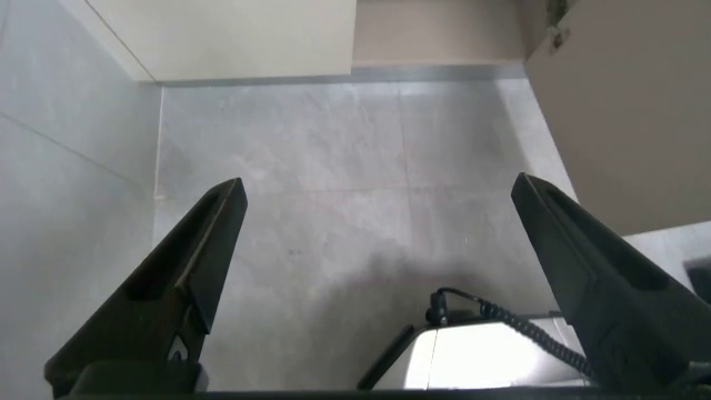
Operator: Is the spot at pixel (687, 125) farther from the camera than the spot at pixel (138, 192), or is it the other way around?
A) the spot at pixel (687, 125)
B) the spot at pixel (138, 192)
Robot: B) the spot at pixel (138, 192)
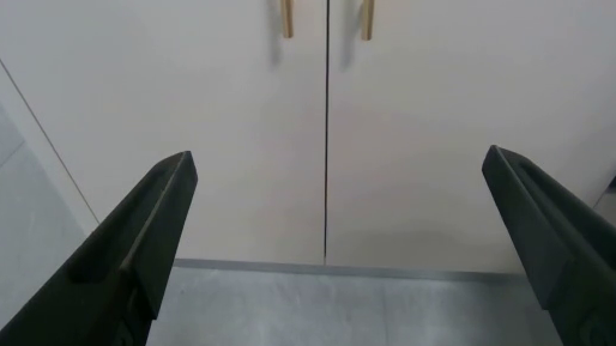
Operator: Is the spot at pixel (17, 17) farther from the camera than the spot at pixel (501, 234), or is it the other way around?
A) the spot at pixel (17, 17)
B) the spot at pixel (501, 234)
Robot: B) the spot at pixel (501, 234)
